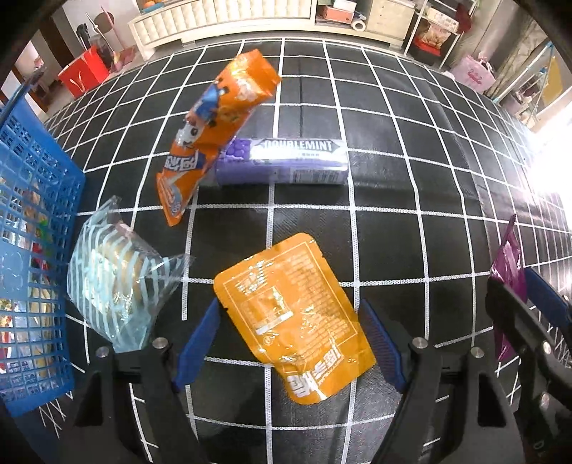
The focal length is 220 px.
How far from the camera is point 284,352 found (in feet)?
0.311

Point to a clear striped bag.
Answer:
[114,289]

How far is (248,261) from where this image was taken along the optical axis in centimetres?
10.8

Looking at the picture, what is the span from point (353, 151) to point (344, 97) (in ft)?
0.198

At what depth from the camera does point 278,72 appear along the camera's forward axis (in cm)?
15.8

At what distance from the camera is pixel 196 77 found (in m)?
0.159

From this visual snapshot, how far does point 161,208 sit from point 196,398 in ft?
0.391

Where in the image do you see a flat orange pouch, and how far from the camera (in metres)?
(293,328), 0.098 metres

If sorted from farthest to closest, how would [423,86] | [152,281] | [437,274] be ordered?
1. [423,86]
2. [437,274]
3. [152,281]

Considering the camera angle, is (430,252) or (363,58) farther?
(363,58)

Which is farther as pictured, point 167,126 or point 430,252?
point 167,126

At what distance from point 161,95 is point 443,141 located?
0.876 ft

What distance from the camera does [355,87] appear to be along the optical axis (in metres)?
0.155

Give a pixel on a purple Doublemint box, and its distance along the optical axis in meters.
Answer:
[286, 162], 0.113 meters

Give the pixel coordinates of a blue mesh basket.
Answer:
(32, 257)

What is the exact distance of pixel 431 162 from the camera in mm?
136

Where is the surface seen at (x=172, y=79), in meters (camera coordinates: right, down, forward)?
(-0.124, -0.170, 0.161)

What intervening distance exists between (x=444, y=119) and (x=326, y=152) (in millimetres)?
156

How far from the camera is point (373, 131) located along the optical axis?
14.1cm

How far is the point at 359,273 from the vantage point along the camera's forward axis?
115 millimetres

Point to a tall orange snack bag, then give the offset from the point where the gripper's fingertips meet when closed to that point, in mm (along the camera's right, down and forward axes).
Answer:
[215,135], offset (-33, -81, -45)

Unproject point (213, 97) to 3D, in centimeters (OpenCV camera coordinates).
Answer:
(-3.0, -5.6, 6.9)
